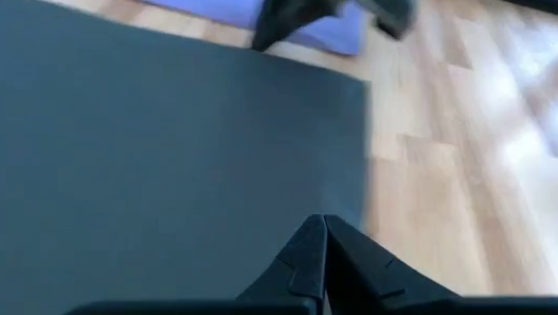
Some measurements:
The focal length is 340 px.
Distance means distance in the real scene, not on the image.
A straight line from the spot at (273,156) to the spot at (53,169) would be 12.1cm long.
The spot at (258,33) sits 28.5cm from the camera.
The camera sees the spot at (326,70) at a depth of 28.8cm.
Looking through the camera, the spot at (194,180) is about 19.7cm away.
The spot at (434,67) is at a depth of 32.7cm.
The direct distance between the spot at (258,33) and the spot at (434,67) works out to 17.2cm.
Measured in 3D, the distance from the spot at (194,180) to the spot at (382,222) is 11.3cm.
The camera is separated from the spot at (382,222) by 20.0cm.
